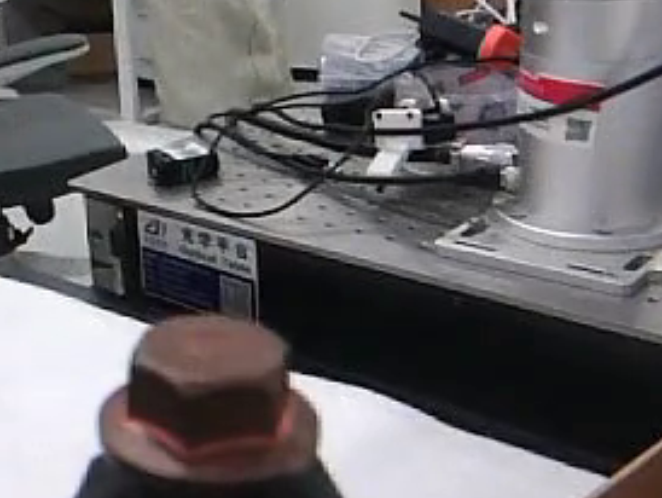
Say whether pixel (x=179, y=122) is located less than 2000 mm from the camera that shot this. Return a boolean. False
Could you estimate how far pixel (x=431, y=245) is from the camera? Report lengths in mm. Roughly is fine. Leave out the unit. 772
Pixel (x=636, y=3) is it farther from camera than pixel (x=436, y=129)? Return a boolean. False
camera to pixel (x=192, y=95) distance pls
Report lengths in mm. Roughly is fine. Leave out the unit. 3398
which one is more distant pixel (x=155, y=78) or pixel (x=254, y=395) pixel (x=155, y=78)
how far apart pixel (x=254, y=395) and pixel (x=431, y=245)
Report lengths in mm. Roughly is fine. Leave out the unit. 681
